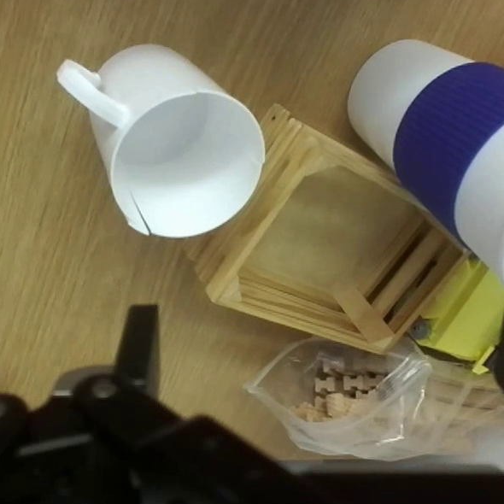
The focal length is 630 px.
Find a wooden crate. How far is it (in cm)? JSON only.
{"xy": [332, 257], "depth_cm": 45.9}
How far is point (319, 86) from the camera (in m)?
0.372
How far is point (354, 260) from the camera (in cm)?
46.8
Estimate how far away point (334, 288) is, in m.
0.479
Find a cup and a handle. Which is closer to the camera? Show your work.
Cup: pixel (177, 131), depth ≈ 32.9 cm
Handle: pixel (78, 80), depth ≈ 26.1 cm
Depths: 26.1 < 32.9
Closer to the camera: handle
